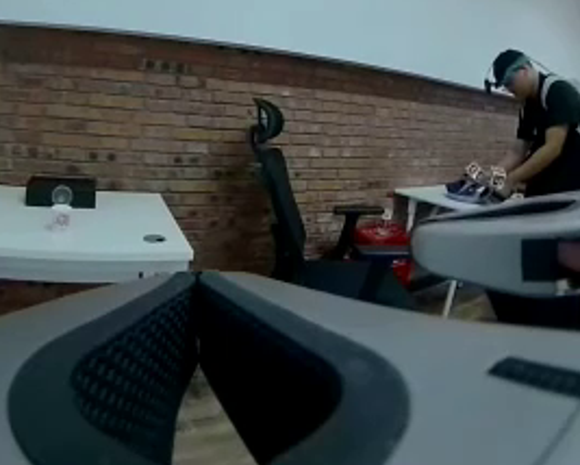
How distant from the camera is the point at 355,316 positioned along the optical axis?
8.7 cm

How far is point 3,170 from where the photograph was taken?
0.974 meters

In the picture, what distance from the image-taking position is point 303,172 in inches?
66.43

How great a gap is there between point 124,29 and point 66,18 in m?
0.227

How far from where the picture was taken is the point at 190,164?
4.491ft

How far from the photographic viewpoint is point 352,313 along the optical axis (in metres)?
0.088

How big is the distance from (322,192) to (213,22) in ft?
3.381

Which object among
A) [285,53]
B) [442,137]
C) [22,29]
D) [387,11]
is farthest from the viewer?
[442,137]

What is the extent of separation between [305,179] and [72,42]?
1.279 m

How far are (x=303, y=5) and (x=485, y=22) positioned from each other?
1.634 metres

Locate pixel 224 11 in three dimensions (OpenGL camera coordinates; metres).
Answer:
(-0.220, 0.859, -1.080)

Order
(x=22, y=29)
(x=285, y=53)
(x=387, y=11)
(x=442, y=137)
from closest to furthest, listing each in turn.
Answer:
(x=22, y=29)
(x=285, y=53)
(x=387, y=11)
(x=442, y=137)

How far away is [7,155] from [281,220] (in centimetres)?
110.4

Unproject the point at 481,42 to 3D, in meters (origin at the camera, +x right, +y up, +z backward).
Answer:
(1.427, 1.181, -2.021)

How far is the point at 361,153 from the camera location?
73.03 inches

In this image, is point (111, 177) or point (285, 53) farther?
point (285, 53)

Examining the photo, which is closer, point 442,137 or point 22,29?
point 22,29

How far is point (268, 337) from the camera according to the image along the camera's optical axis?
85 millimetres

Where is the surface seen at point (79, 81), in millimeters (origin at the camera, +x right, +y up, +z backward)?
(-817, 557, -1006)

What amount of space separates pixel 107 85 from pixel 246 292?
1.331 metres

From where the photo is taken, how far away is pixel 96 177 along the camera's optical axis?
1.182 metres

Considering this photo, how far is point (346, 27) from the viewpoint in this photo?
140.0 centimetres
